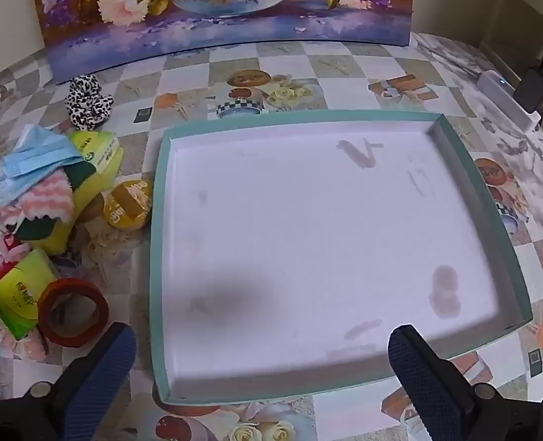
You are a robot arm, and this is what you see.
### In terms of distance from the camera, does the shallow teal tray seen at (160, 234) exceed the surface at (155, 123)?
No.

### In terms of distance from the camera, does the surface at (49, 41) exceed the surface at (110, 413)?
Yes.

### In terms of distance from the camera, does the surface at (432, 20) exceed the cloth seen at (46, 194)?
Yes.

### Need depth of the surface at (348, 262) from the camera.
23.1 centimeters.

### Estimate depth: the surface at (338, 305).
21.4 centimeters.

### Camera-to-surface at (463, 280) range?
22.1 centimeters.

